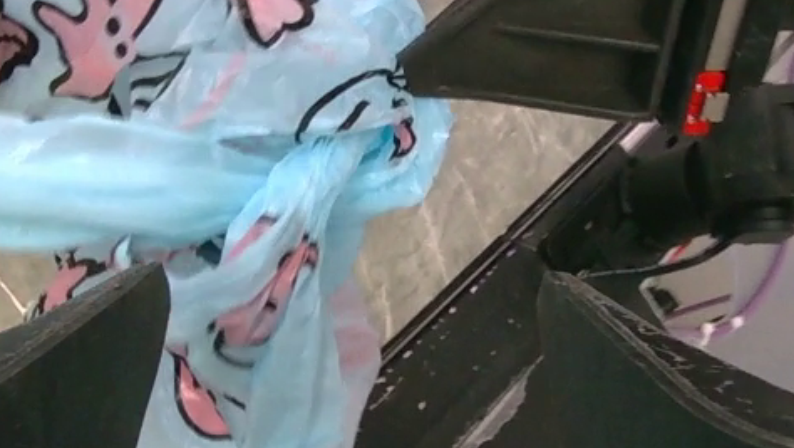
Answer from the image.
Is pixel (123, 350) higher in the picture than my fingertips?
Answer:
No
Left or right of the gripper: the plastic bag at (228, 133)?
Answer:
Left
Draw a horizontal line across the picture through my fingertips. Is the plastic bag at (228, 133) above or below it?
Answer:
Above
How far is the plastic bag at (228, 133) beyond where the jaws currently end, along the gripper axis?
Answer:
Roughly 54 mm
